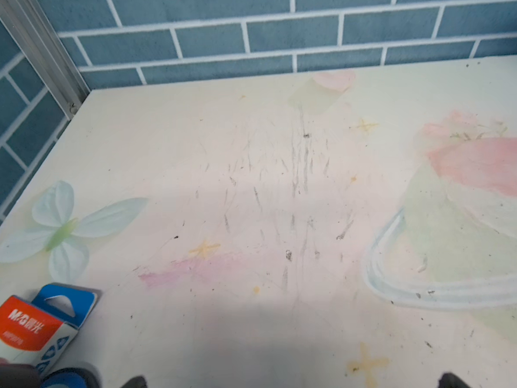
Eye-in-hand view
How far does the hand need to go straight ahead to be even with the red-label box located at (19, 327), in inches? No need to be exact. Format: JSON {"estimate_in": 3}
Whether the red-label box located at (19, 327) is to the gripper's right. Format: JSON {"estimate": false}
